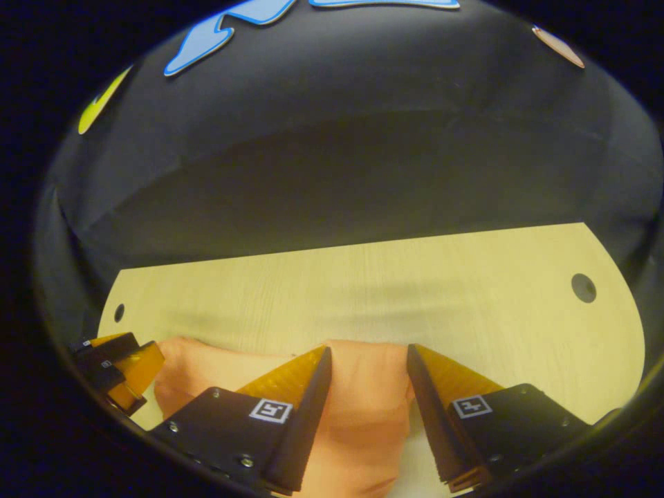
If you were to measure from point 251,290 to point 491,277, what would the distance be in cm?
32.2

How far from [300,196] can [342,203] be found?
0.052 meters

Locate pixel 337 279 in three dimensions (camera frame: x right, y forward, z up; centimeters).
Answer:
(0.7, 27.9, -4.3)

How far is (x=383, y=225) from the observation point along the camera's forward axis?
0.288 metres

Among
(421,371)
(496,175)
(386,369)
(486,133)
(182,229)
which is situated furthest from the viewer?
(182,229)

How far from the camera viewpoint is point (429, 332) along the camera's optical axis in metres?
0.195

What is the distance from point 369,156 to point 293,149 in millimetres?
83

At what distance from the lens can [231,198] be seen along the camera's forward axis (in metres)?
0.267

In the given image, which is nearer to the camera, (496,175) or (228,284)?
(496,175)

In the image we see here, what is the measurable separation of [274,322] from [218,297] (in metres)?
0.117

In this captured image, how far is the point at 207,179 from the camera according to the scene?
242 mm

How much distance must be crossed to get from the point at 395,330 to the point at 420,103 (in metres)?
0.272

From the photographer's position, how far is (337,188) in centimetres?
25.2

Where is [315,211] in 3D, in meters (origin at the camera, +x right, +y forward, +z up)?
(-0.022, 0.279, 0.054)

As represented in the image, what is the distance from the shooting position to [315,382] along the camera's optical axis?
107 millimetres

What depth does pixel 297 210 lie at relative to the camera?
0.916 ft

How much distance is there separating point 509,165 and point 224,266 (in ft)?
1.518

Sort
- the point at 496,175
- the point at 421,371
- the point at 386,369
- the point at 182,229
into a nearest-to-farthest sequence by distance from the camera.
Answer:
1. the point at 421,371
2. the point at 386,369
3. the point at 496,175
4. the point at 182,229

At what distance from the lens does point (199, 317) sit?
27.8cm

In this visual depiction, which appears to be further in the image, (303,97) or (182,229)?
(182,229)

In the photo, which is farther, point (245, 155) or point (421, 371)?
point (245, 155)

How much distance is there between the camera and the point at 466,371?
9.5cm

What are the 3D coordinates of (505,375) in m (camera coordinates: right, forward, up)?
(0.161, 0.129, -0.141)
